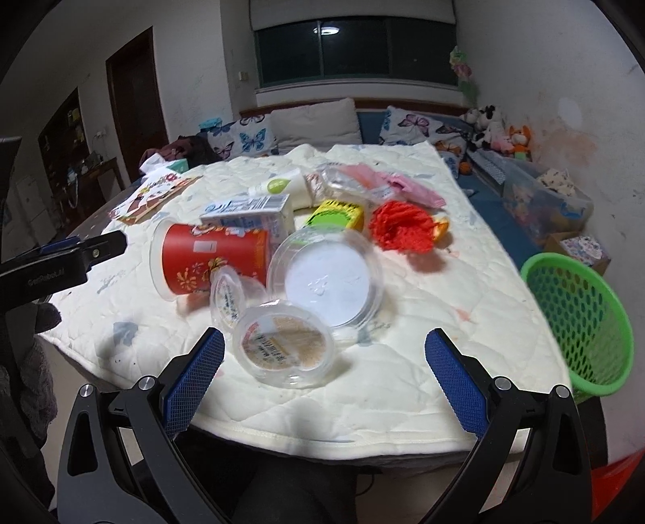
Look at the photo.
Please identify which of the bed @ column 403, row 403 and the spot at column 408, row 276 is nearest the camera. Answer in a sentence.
In the depth comparison of the bed @ column 403, row 403 and the spot at column 408, row 276, the closer one is the bed @ column 403, row 403.

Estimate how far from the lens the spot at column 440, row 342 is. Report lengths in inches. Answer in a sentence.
In camera coordinates, the spot at column 440, row 342 has a depth of 3.7 inches.

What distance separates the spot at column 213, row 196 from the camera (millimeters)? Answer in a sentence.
The spot at column 213, row 196 lies at roughly 485 millimeters from the camera.

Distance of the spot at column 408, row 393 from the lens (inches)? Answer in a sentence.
In this image, the depth of the spot at column 408, row 393 is roughly 5.9 inches.

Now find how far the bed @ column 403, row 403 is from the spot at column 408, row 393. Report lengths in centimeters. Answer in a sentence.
distance from the spot at column 408, row 393 to the bed @ column 403, row 403 is roughly 0.9 centimeters

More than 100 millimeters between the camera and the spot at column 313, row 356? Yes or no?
Yes

